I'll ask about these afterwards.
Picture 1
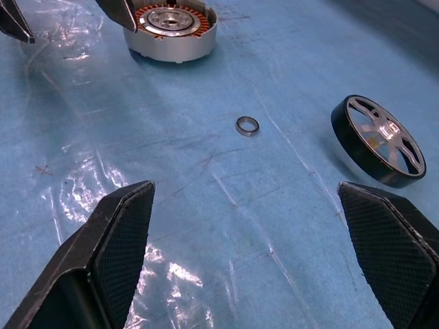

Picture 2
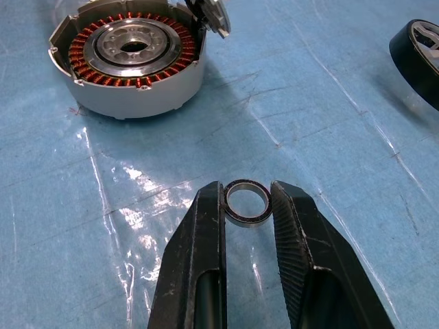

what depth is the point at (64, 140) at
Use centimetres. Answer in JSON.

{"result_cm": 15.8}

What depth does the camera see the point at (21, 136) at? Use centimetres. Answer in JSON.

{"result_cm": 15.8}

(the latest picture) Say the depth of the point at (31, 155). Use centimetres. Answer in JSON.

{"result_cm": 15.1}

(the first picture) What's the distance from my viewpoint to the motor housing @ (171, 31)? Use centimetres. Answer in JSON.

{"result_cm": 25.7}

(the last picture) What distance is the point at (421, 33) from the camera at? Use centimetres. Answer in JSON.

{"result_cm": 18.9}

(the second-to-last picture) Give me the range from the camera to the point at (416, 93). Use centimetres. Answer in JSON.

{"result_cm": 31.0}

